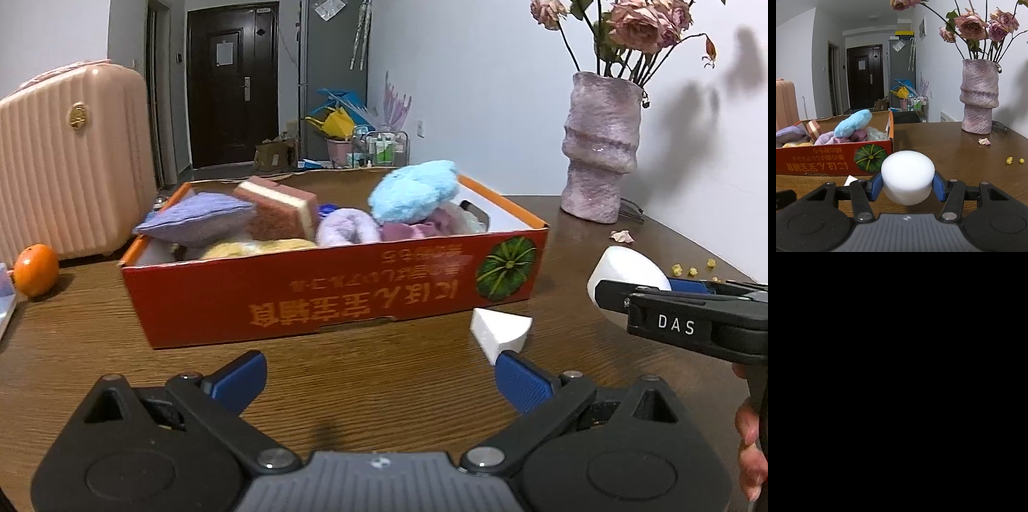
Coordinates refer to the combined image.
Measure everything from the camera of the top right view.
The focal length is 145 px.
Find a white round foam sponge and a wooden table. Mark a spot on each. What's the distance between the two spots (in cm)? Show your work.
White round foam sponge: at (908, 175), depth: about 12.5 cm
Wooden table: at (965, 155), depth: about 32.4 cm
Difference in the image plane: about 13.8 cm
Depth difference = 32.4 - 12.5 = 19.9 cm
Straight-line distance = sqrt(difference in the image plane^2 + depth difference^2) = sqrt(13.8^2 + 19.9^2) = 24.2 cm
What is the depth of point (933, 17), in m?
1.22
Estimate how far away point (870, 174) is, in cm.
26.0
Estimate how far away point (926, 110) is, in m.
2.02
